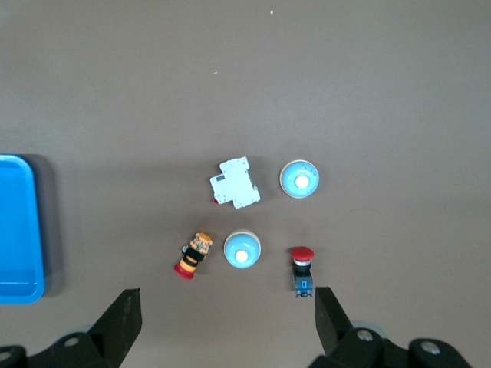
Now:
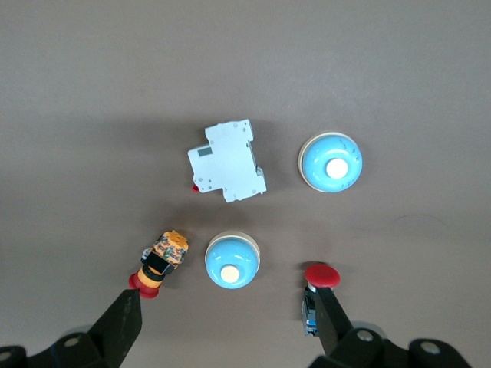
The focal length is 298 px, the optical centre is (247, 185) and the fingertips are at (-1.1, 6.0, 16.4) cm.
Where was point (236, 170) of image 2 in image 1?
[240, 188]
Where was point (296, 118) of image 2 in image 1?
[275, 153]
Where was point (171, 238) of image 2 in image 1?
[201, 236]
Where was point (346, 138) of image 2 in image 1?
[306, 162]
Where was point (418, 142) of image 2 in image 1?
[354, 162]
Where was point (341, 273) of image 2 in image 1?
[315, 252]
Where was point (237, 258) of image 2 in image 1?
[245, 246]
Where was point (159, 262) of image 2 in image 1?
[194, 253]
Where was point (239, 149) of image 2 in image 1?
[241, 175]
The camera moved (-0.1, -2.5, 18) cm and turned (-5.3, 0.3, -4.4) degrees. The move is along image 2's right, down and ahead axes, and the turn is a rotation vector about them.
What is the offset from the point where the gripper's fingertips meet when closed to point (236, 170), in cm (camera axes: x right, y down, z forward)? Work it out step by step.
Match in image 1: (240, 188)
Lens distortion: small
With the camera's turn undone = (240, 188) rotated by (5.3, -0.3, 4.4) degrees = (239, 160)
Disparity in y = 160 − 170 = -10 px
Pixels from centre = 160 − 185 = -25 px
Depth = (focal length × move down − pixels from centre × move ahead) / disparity = (298 × (-2.5) − (-25) × 18) / (-10) = (-745 − (-450)) / (-10) = -295 / (-10) = 29.5 cm
Right of the camera = (x − centre x) × depth / focal length = (236 − 247) × 29.5 / 298 = -1.1 cm
Down from the camera = (y − centre y) × depth / focal length = (170 − 185) × 29.5 / 298 = -1.5 cm
Offset = (right, down, depth) − fingertips = (-1.1, -1.5, 29.5) − (-1.1, 6.0, 16.4) = (0.0, -7.5, 13.1) cm
Between the fingers? no
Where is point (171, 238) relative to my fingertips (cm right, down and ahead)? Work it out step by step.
Match in image 1: (201, 236)
Lens distortion: small
With the camera's turn undone = (201, 236) rotated by (5.3, -0.3, 4.4) degrees = (197, 204)
Disparity in y = 204 − 238 = -34 px
Pixels from centre = 204 − 185 = 19 px
Depth = (focal length × move down − pixels from centre × move ahead) / disparity = (298 × (-2.5) − 19 × 18) / (-34) = (-745 − 342) / (-34) = -1087 / (-34) = 32.0 cm
Right of the camera = (x − centre x) × depth / focal length = (171 − 247) × 32.0 / 298 = -8.2 cm
Down from the camera = (y − centre y) × depth / focal length = (238 − 185) × 32.0 / 298 = 5.7 cm
Offset = (right, down, depth) − fingertips = (-8.2, 5.7, 32.0) − (-1.1, 6.0, 16.4) = (-7.1, -0.3, 15.6) cm
Between the fingers? no
